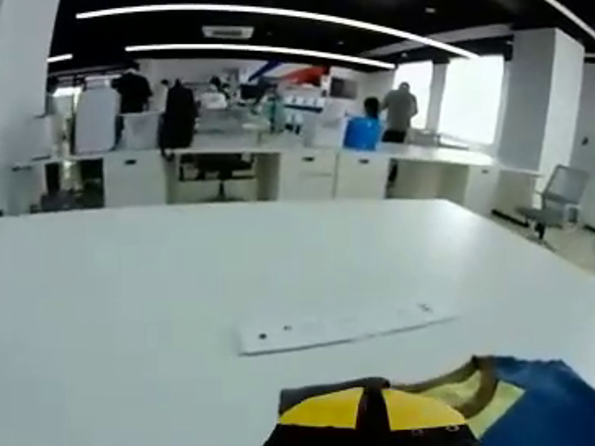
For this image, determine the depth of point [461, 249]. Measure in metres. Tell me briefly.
In this image, the depth of point [461, 249] is roughly 0.686 metres.
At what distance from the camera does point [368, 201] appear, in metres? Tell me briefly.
Measured from the camera, point [368, 201] is 1.053 metres away.
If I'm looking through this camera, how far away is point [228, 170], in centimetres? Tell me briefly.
From the viewpoint of this photo, point [228, 170] is 323.6 centimetres away.
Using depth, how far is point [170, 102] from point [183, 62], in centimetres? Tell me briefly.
distance from point [170, 102] to point [183, 62] is roughly 459.9 centimetres
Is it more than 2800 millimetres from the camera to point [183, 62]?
Yes.
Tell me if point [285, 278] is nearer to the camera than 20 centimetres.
No.
